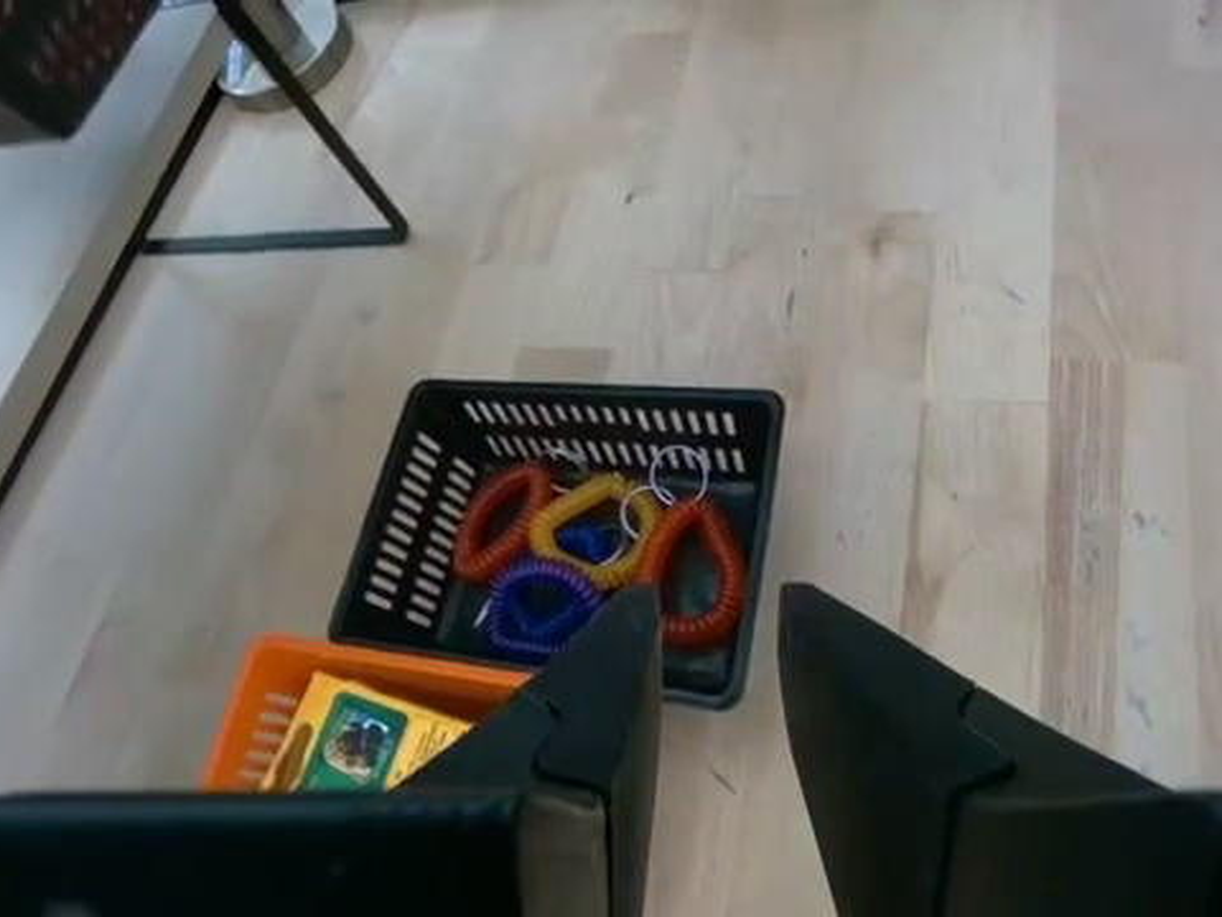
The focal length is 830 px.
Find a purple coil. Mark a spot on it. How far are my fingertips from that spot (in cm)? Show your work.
Where the fingertips would meet: pixel (714, 611), depth ≈ 11.0 cm
Purple coil: pixel (525, 635), depth ≈ 32.1 cm
Ahead = object depth - fingertip depth = 32.1 - 11.0 = 21.1 cm
Right of the fingertips ≈ -5.4 cm
Down from the fingertips ≈ 4.7 cm
Distance = sqrt(ahead^2 + right^2 + down^2) = sqrt(21.1^2 + (-5.4)^2 + 4.7^2) = 22.3 cm
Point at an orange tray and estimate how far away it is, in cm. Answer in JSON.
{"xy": [464, 689], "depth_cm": 28.1}
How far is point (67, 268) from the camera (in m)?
0.289
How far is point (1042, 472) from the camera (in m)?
0.310
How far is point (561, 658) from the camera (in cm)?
8.3
